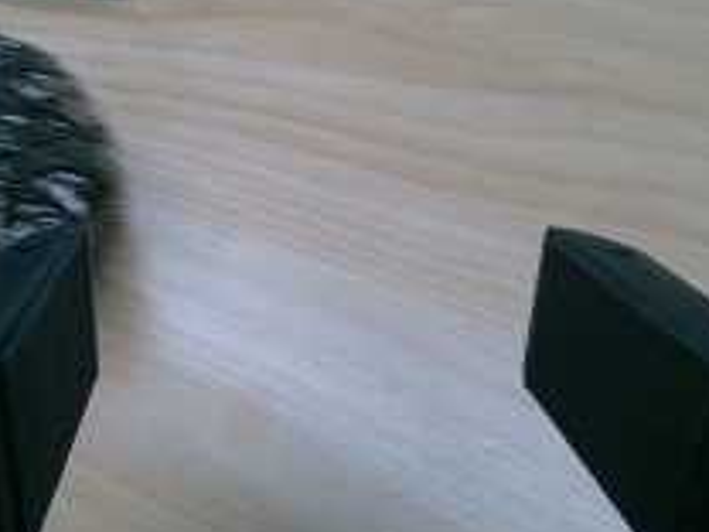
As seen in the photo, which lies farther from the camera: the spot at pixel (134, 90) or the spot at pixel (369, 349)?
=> the spot at pixel (134, 90)
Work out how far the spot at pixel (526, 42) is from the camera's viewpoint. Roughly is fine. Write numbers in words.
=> twenty-three centimetres
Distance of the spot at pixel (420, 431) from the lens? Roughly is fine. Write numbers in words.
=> sixteen centimetres
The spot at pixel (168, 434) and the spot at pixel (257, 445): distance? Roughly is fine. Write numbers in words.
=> two centimetres
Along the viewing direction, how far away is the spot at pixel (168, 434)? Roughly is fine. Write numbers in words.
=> fifteen centimetres
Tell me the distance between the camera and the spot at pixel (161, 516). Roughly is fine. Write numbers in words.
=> fourteen centimetres
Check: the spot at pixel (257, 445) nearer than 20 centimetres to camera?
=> yes
